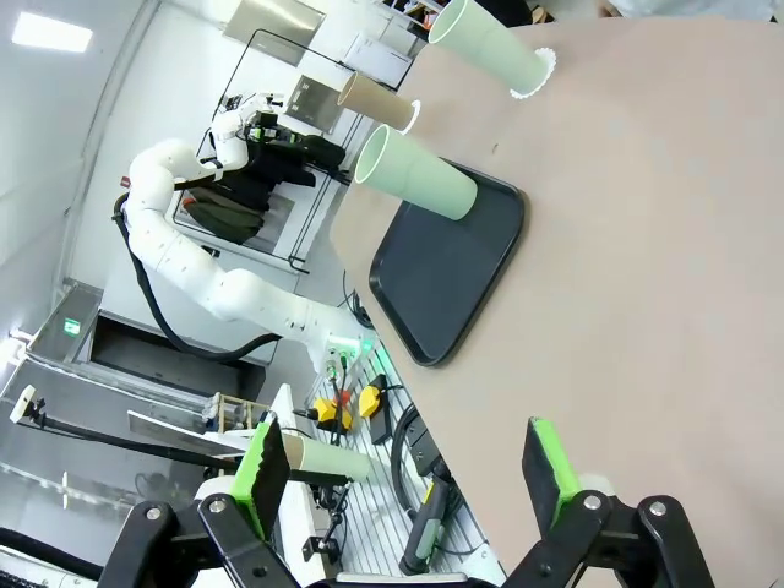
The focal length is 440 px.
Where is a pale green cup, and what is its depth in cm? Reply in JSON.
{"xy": [396, 165], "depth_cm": 54.1}
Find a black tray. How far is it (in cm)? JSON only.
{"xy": [436, 268], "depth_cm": 64.9}
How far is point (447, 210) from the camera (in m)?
0.611
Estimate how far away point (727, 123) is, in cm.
29.1
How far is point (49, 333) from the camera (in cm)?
345.4
